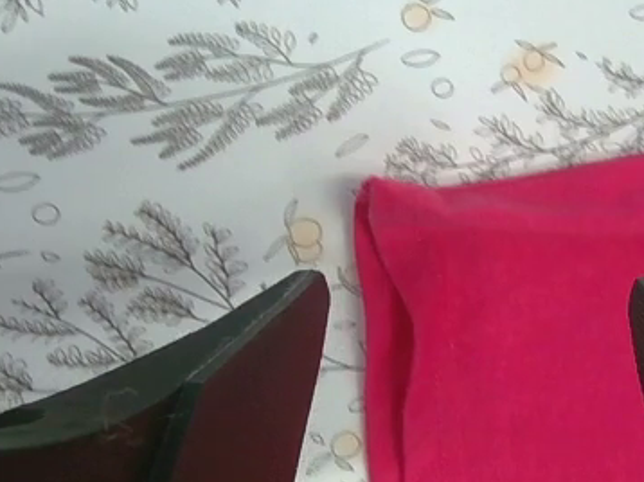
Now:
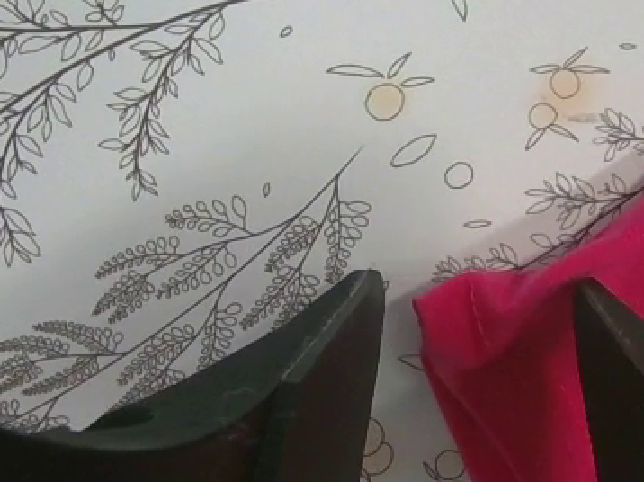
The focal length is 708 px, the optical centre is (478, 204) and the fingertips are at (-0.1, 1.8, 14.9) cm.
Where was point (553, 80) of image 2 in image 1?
[527, 54]
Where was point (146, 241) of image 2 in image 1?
[214, 34]
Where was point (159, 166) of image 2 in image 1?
out of view
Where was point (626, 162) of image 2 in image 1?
[549, 129]
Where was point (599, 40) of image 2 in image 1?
[566, 43]
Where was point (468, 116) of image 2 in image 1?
[464, 52]
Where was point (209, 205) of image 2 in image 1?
[269, 30]
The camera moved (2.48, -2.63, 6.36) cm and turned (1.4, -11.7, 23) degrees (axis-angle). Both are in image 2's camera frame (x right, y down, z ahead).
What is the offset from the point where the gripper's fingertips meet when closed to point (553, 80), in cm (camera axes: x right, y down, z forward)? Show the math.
In image 1: (527, 54)
Lens distortion: small
Without the rotation = (527, 54) rotated by (-1.4, 11.7, -23) degrees = (610, 31)
Disparity in x = 610 - 553 = 57 px
Pixels from centre = 610 - 478 = 132 px
Depth = (focal length * move right - pixels from centre * move ahead) / disparity = (708 * 2.48 - 132 * 6.36) / 57 = (1755.84 - 839.52) / 57 = 916.32 / 57 = 16.1 cm
Right of the camera = (x - centre x) * depth / focal length = (553 - 478) * 16.1 / 708 = 1.7 cm
Down from the camera = (y - centre y) * depth / focal length = (80 - 204) * 16.1 / 708 = -2.8 cm
From the fingertips = (right, down, depth) - fingertips = (1.7, -2.8, 16.1) - (-0.1, 1.8, 14.9) = (1.8, -4.6, 1.2) cm
Between the fingers? no
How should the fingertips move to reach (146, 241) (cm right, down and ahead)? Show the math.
In image 1: (214, 34)
Lens distortion: small
Without the rotation = (214, 34) rotated by (-1.4, 11.7, -23) degrees = (328, 143)
Disparity in x = 328 - 146 = 182 px
Pixels from centre = 328 - 478 = -150 px
Depth = (focal length * move right - pixels from centre * move ahead) / disparity = (708 * 2.48 - (-150) * 6.36) / 182 = (1755.84 - (-954)) / 182 = 2709.84 / 182 = 14.9 cm
Right of the camera = (x - centre x) * depth / focal length = (146 - 478) * 14.9 / 708 = -7.0 cm
Down from the camera = (y - centre y) * depth / focal length = (241 - 204) * 14.9 / 708 = 0.8 cm
From the fingertips = (right, down, depth) - fingertips = (-7.0, 0.8, 14.9) - (-0.1, 1.8, 14.9) = (-6.9, -1.0, 0.0) cm
Between the fingers? no
